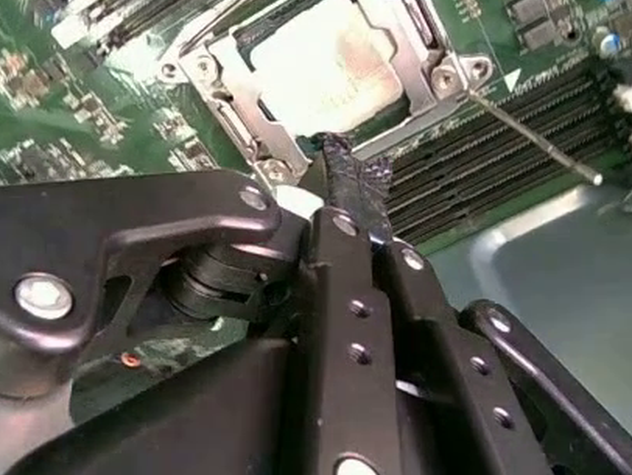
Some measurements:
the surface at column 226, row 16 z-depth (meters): 0.203
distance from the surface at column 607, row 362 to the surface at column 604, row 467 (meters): 0.099
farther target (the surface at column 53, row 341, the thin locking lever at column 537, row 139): thin locking lever at column 537, row 139
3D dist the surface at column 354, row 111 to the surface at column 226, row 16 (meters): 0.054
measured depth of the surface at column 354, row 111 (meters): 0.217
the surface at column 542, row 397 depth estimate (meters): 0.105
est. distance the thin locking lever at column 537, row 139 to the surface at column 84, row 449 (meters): 0.205
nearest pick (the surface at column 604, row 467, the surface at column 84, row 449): surface at column 84, row 449
